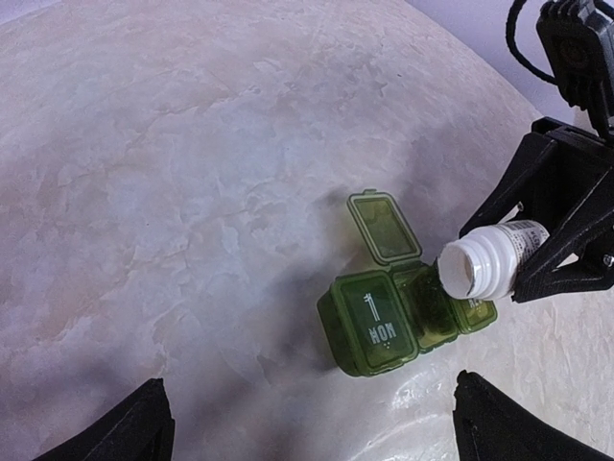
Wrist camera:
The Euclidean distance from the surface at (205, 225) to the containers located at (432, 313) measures 10.9 cm.
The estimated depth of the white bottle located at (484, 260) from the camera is 12.3 cm.
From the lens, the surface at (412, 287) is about 14.2 cm away.
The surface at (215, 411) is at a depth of 11.3 cm.
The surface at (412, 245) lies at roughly 16.1 cm from the camera.
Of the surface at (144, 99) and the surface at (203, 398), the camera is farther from the surface at (144, 99).
